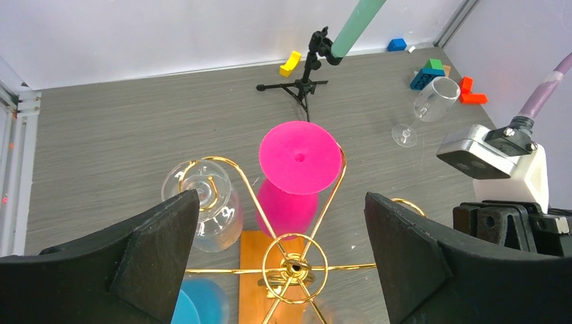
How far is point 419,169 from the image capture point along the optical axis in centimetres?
69.3

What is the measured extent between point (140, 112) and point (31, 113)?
0.229 metres

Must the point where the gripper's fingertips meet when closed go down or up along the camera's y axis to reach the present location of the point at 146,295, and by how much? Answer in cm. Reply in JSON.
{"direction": "down", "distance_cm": 2.5}

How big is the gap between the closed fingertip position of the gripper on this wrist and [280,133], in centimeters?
13.3

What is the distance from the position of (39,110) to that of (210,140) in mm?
382

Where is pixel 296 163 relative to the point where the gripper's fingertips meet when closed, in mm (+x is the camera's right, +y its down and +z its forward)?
(13, -18, 116)

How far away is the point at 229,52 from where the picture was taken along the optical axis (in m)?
0.745

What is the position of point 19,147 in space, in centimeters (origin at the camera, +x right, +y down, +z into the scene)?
(-55.5, -3.2, 60.1)

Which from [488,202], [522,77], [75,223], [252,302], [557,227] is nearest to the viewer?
[557,227]

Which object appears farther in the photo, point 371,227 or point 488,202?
point 488,202

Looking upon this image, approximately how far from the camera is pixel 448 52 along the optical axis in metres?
0.918

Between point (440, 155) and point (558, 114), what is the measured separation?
0.676 metres

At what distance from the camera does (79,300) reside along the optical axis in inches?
2.52

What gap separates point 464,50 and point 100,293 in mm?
1054

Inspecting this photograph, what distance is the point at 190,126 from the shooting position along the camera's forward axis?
0.667 m

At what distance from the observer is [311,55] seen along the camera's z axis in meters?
0.596

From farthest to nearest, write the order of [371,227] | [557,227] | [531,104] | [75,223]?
[75,223]
[531,104]
[557,227]
[371,227]

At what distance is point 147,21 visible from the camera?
2.011 ft

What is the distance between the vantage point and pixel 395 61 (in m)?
0.859

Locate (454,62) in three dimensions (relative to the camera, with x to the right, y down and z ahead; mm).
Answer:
(527, -314, 904)

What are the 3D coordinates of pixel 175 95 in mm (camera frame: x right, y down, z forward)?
(-266, -163, 702)

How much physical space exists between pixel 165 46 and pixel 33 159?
1.188ft

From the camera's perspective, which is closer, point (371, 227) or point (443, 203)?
point (371, 227)

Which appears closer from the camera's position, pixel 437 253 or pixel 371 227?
pixel 437 253

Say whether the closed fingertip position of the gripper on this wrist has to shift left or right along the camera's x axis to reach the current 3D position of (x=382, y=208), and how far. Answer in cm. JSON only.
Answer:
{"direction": "right", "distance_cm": 4.4}

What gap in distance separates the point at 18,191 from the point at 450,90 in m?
0.876

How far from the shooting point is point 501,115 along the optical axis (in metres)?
0.787
